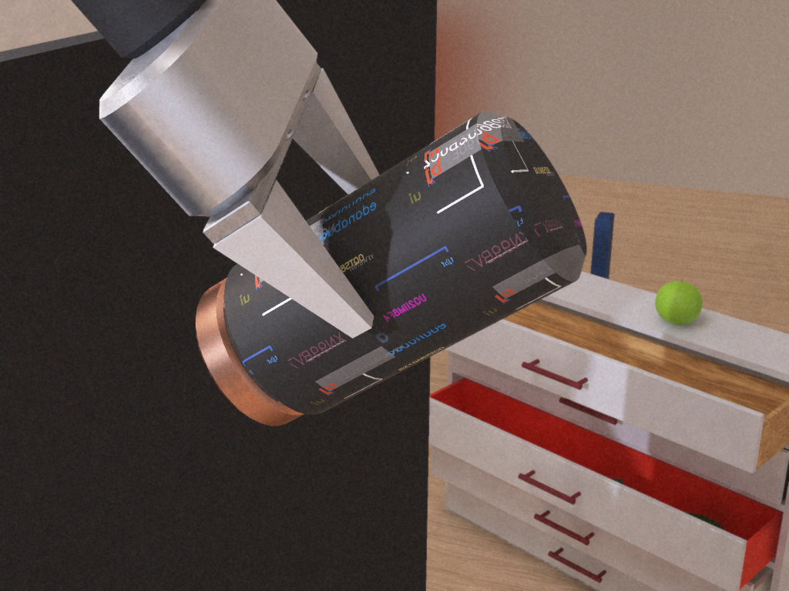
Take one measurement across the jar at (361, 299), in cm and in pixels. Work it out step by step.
Physical size ≈ 15.4 cm
Endpoints: (219, 388), (559, 177)
Size in the image = √((559 − 219)² + (388 − 177)²) = 400 px
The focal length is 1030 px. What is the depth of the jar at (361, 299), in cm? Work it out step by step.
Distance = focal length × physical size ÷ size in the image = 1030 × 15.4 ÷ 400 = 39.7 cm
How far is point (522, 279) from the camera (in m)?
0.357
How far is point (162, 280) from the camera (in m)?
0.627
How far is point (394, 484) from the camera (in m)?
1.125
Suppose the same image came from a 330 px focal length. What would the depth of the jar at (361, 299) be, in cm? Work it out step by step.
Distance = focal length × physical size ÷ size in the image = 330 × 15.4 ÷ 400 = 12.7 cm
